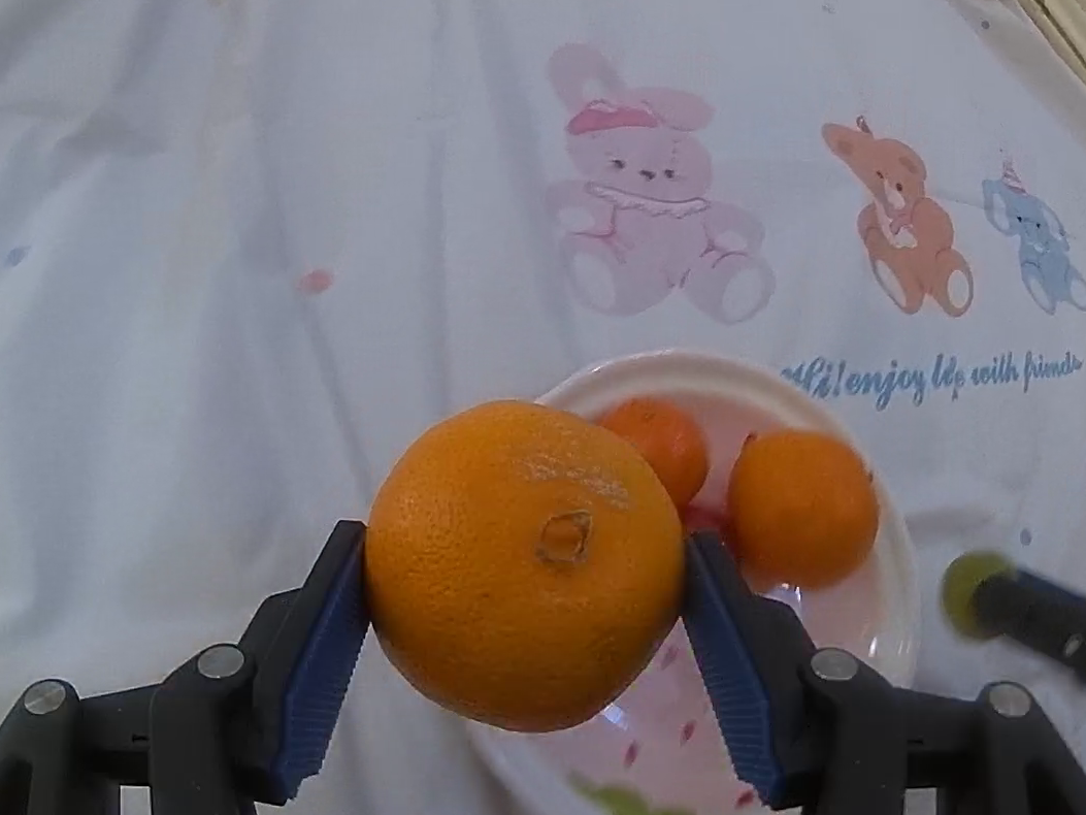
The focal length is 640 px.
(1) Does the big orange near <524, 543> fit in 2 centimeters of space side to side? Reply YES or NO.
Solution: NO.
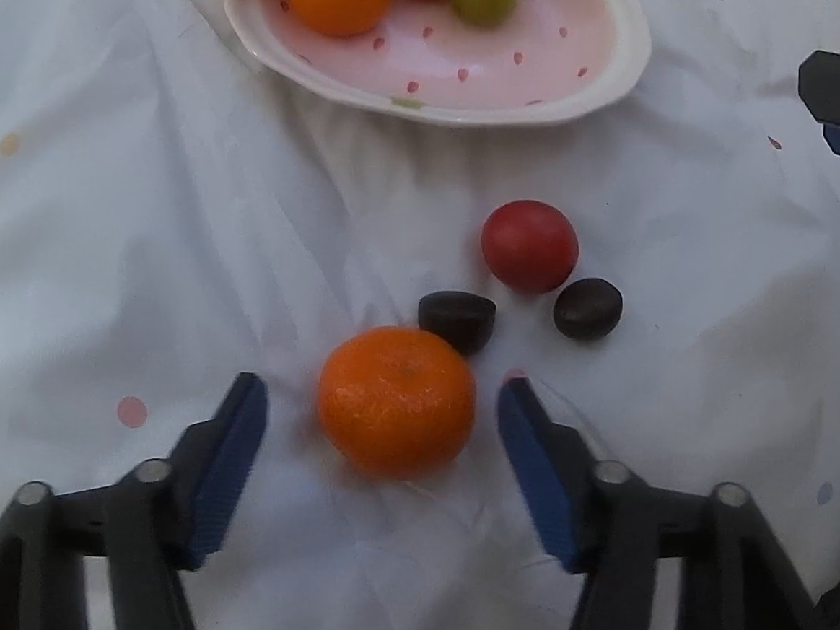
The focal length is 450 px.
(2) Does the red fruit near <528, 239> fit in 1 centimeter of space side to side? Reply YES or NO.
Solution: NO.
